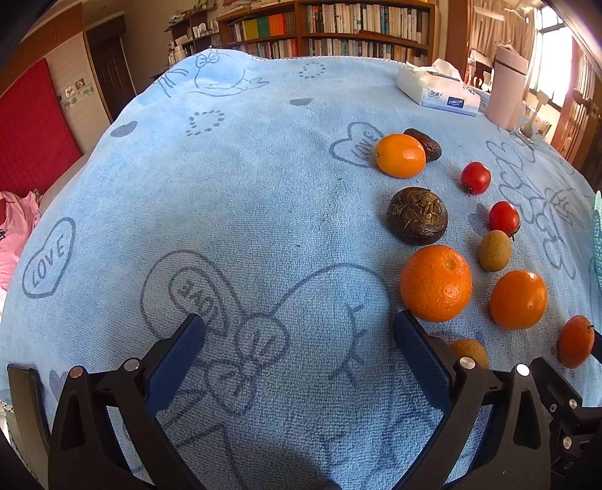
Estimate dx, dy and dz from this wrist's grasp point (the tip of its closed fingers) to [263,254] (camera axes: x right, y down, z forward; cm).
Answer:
(-2.0, -3.1, 0.1)

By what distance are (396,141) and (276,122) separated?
13.2 centimetres

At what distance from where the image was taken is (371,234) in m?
0.137

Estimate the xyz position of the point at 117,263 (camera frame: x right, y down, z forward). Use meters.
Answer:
(-0.130, 0.010, 0.130)

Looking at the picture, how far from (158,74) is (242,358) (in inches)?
118.43

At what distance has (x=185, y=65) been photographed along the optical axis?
23.9 centimetres

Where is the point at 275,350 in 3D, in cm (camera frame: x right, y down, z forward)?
(-1.1, 4.7, 10.0)

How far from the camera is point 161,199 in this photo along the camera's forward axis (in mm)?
163

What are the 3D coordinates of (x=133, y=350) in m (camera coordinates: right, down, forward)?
(-0.092, 0.057, 0.096)

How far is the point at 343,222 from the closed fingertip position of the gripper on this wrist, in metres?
0.059

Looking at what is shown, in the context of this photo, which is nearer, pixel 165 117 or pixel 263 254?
pixel 263 254

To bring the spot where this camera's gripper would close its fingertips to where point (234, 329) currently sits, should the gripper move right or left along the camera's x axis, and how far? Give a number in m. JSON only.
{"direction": "left", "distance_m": 0.031}

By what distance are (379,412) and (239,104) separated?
340mm

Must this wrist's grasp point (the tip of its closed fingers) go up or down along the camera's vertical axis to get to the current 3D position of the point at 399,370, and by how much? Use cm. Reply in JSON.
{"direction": "down", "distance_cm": 2.2}

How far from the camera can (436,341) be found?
7.6 centimetres

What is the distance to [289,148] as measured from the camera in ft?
0.632

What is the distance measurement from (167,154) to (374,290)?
0.222 metres

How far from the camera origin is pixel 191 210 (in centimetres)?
15.7

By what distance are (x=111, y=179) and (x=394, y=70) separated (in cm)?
48.6

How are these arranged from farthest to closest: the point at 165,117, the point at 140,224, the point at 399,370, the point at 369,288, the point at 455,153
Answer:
1. the point at 165,117
2. the point at 455,153
3. the point at 140,224
4. the point at 369,288
5. the point at 399,370

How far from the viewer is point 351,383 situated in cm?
8.8

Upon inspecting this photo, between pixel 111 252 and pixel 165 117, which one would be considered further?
pixel 165 117

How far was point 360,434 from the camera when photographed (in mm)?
73

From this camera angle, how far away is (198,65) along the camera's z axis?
253 millimetres

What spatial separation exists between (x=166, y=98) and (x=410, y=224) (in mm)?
343

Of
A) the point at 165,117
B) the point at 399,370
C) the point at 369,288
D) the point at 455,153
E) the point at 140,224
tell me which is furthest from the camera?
the point at 165,117

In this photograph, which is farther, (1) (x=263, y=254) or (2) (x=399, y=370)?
(1) (x=263, y=254)
